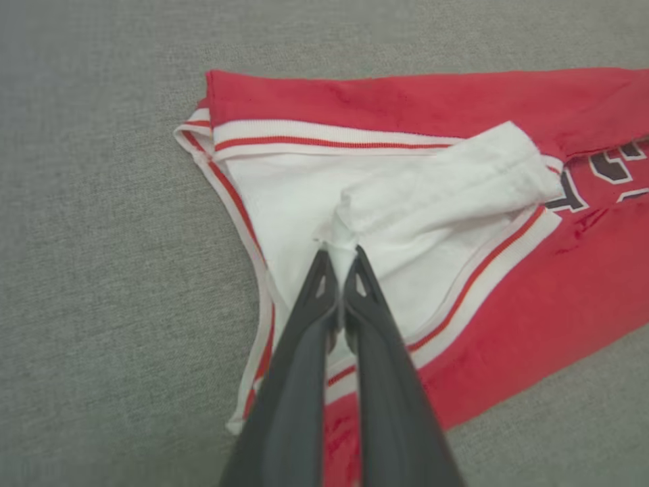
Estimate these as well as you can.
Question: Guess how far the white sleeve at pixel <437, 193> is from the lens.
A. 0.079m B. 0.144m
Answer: B

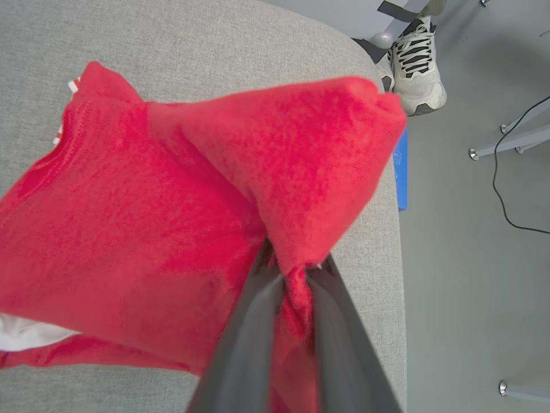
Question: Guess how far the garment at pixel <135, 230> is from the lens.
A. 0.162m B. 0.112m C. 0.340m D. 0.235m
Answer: A

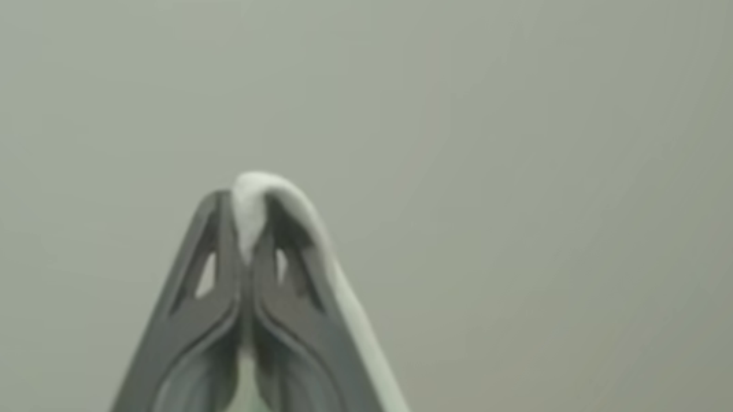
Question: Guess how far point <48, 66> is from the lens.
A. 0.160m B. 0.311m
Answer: B

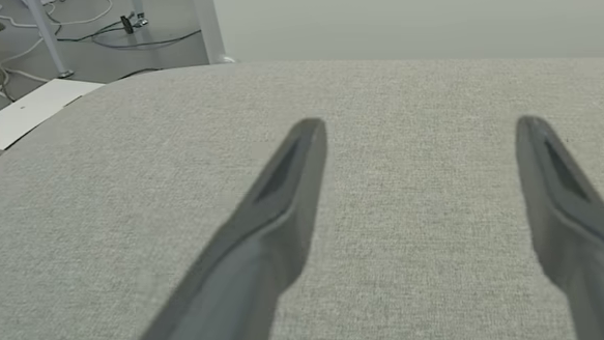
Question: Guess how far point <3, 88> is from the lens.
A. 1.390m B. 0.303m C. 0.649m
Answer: A

